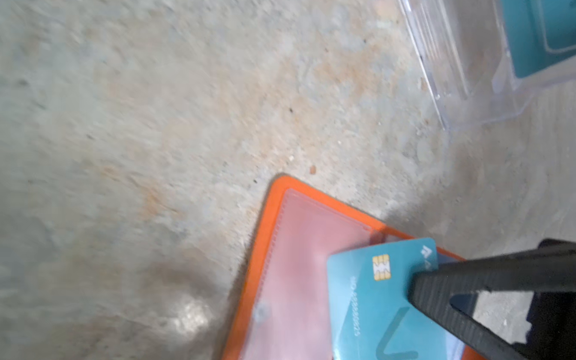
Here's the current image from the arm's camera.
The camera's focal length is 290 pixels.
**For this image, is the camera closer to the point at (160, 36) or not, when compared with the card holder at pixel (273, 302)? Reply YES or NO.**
YES

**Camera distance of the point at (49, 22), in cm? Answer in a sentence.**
The z-distance from the camera to the point at (49, 22) is 7.2 centimeters.

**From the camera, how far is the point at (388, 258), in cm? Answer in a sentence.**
The distance between the lens and the point at (388, 258) is 14.3 centimeters.

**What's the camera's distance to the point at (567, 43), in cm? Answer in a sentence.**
From where the picture was taken, the point at (567, 43) is about 16.4 centimeters away.

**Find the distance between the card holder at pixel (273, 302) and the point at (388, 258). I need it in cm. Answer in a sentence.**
The distance separating the card holder at pixel (273, 302) and the point at (388, 258) is roughly 6.1 centimeters.

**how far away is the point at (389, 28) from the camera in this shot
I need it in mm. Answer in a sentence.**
The point at (389, 28) sits 156 millimeters from the camera.

